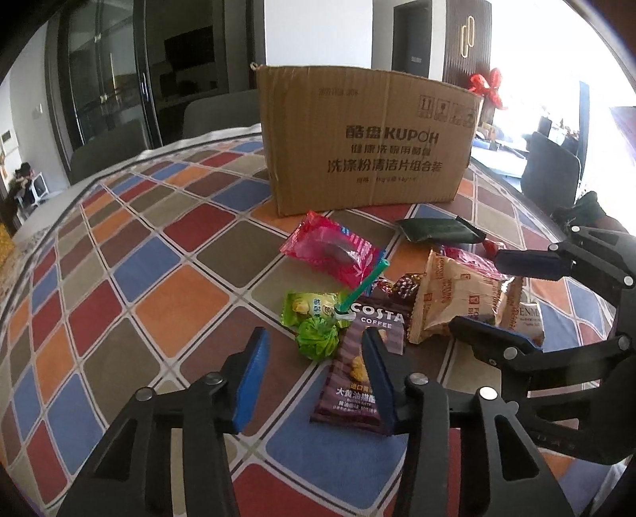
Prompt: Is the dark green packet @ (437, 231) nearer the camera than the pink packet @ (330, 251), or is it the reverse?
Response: the pink packet

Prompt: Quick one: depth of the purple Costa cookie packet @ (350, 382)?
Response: 12.3cm

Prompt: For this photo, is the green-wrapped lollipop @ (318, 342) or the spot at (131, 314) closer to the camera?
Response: the green-wrapped lollipop @ (318, 342)

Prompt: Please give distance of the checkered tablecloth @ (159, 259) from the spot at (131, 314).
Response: 6.7cm

